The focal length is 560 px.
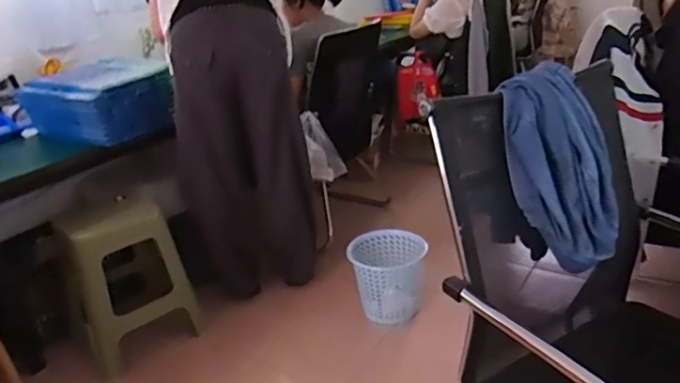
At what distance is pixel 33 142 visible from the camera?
2.28 meters

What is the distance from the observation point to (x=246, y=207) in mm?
2072

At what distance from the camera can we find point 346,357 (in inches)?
67.33

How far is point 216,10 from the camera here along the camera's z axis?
1.76 m

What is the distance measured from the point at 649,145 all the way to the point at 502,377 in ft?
2.37

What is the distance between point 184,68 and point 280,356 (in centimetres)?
95.4

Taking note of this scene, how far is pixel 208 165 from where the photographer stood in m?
2.02

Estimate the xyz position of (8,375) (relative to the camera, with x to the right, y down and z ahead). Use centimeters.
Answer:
(-103.4, 57.3, 174.5)

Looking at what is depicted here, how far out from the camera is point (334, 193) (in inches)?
107.83

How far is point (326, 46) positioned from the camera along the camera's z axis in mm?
2088

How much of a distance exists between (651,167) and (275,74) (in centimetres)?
111.9

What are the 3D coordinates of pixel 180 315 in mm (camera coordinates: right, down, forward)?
(-522, 408, 1833)

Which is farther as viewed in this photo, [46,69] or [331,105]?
[46,69]

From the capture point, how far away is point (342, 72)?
2.20 metres

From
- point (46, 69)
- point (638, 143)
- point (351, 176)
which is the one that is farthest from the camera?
point (351, 176)

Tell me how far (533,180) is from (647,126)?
60.2 cm

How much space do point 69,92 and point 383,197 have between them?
1.41m

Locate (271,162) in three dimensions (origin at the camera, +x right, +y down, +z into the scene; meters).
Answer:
(-0.240, -0.101, 1.970)

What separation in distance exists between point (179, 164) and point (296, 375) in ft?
2.87

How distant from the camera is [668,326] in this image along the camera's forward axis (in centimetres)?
92.2

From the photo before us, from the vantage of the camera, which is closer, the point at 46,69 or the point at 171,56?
the point at 171,56

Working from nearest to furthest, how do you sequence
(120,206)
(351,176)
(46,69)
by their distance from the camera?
(120,206)
(46,69)
(351,176)

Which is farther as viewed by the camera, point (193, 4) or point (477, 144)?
point (193, 4)
